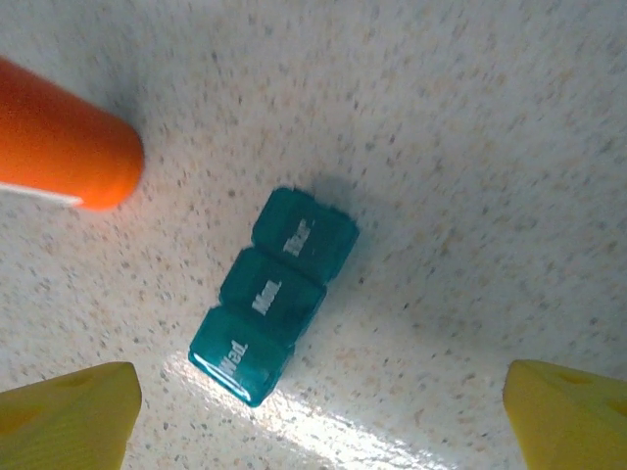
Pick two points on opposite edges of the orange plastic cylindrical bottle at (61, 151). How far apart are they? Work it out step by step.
Actual size ~ 4.6 cm
Edge pixels: (51, 198), (75, 96)
Apparent size = sqrt((75 - 51)**2 + (198 - 96)**2) = 105 px
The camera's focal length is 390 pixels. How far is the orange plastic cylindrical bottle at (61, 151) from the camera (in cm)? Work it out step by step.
Depth = focal length * actual size / apparent size = 390 * 4.6 / 105 = 17.1 cm
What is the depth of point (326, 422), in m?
0.169
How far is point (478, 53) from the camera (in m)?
0.166
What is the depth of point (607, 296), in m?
0.146
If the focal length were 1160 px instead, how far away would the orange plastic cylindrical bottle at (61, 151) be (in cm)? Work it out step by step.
Depth = focal length * actual size / apparent size = 1160 * 4.6 / 105 = 50.8 cm
